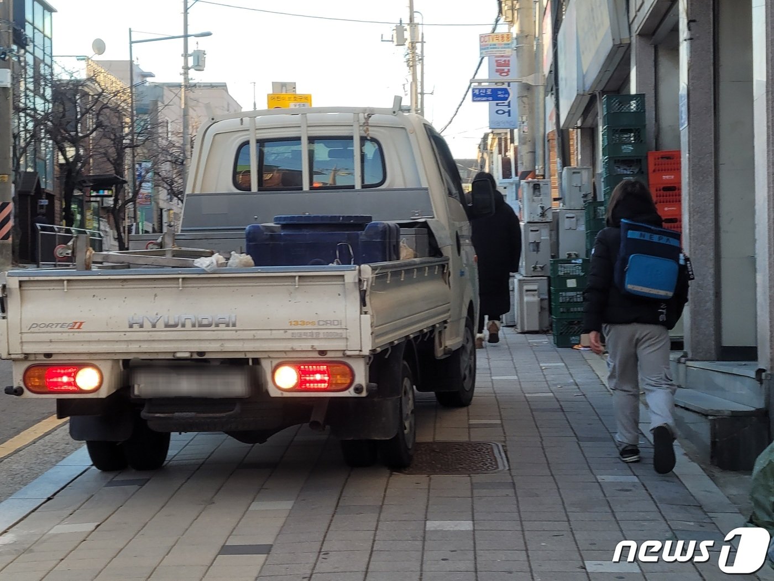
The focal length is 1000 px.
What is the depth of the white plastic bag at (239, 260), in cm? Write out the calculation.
Edges: (227, 262), (254, 264)
Physical size ≈ 16.0 cm
Size in pixels = sqrt((254 - 227)^2 + (264 - 262)^2) = 27 px
Depth = focal length * physical size / size in pixels = 1000 * 16.0 / 27 = 592.6 cm
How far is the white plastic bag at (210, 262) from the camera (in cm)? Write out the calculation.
Edges: (195, 266), (225, 258)
Physical size ≈ 17.8 cm
Size in pixels = sqrt((225 - 195)^2 + (266 - 258)^2) = 31 px
Depth = focal length * physical size / size in pixels = 1000 * 17.8 / 31 = 574.2 cm
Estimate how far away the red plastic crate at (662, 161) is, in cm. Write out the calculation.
Edges: (647, 162), (681, 161)
Physical size ≈ 37.5 cm
Size in pixels = sqrt((681 - 647)^2 + (162 - 161)^2) = 34 px
Depth = focal length * physical size / size in pixels = 1000 * 37.5 / 34 = 1102.9 cm
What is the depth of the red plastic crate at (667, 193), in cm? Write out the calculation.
Edges: (651, 194), (681, 192)
Physical size ≈ 33.4 cm
Size in pixels = sqrt((681 - 651)^2 + (194 - 192)^2) = 30 px
Depth = focal length * physical size / size in pixels = 1000 * 33.4 / 30 = 1113.3 cm
